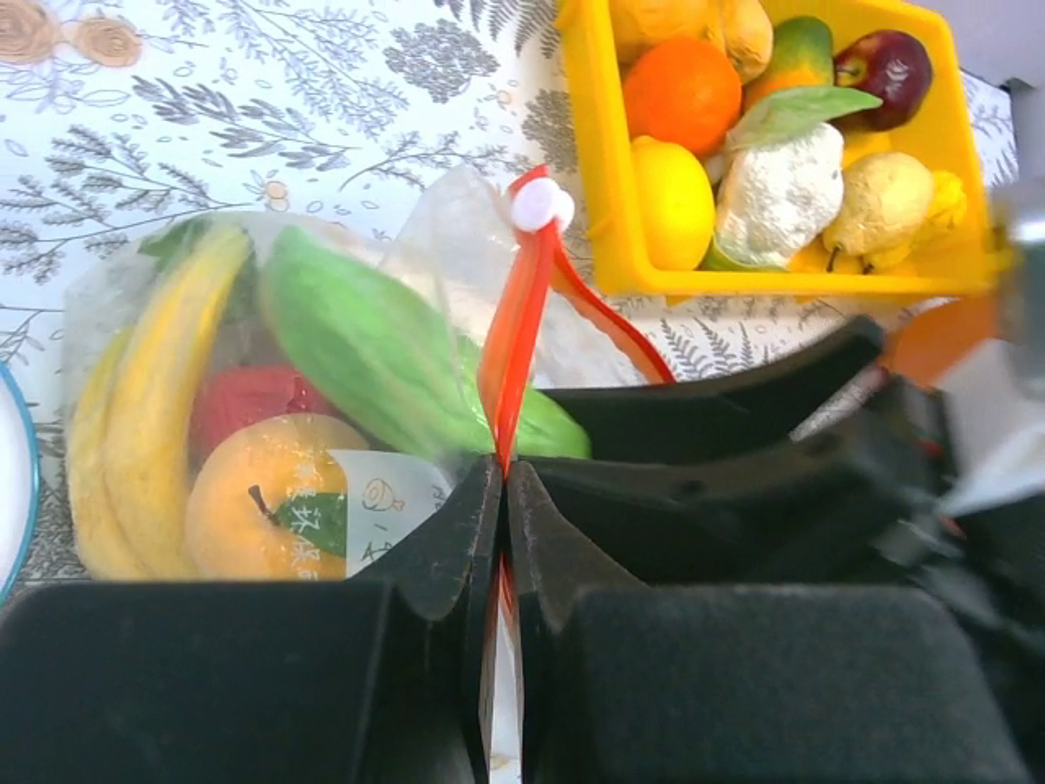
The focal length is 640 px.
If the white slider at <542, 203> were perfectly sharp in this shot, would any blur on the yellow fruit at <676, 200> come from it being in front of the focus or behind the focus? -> behind the focus
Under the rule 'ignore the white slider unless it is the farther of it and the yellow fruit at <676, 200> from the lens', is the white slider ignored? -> yes
